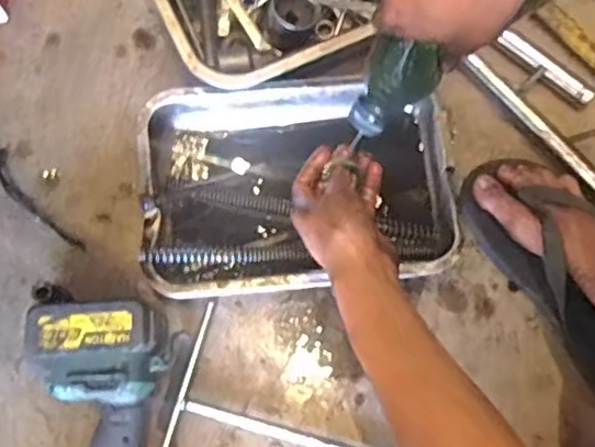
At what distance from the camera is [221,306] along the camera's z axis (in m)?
0.649

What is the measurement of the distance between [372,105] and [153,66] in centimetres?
32.6

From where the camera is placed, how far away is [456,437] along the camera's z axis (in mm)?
368

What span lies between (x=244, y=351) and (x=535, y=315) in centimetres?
28.8

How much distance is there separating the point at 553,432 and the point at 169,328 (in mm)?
375

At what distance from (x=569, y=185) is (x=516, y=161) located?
5.6 cm

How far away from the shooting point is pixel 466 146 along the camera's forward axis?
705 mm

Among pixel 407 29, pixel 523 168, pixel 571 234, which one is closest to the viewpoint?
pixel 407 29

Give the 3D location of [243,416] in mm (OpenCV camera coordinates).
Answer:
(-51, 181, 612)

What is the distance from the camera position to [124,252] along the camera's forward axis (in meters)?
0.666

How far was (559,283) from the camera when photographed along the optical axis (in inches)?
23.53

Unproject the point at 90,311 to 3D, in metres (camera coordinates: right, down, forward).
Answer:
(-0.179, 0.076, 0.571)

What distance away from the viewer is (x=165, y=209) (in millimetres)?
646

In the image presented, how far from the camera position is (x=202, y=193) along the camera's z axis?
661 mm

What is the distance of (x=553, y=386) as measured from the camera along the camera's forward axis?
617 mm

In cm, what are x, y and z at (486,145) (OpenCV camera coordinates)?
(20.5, -8.4, 70.4)

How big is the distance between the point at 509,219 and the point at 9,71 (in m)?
0.562

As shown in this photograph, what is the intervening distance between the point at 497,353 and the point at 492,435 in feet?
0.902

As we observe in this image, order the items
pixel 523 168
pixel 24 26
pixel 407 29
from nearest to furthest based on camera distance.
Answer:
pixel 407 29 < pixel 523 168 < pixel 24 26

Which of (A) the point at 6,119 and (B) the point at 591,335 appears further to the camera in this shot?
(A) the point at 6,119

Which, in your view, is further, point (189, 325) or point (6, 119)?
point (6, 119)

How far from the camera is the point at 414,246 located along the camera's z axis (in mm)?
649
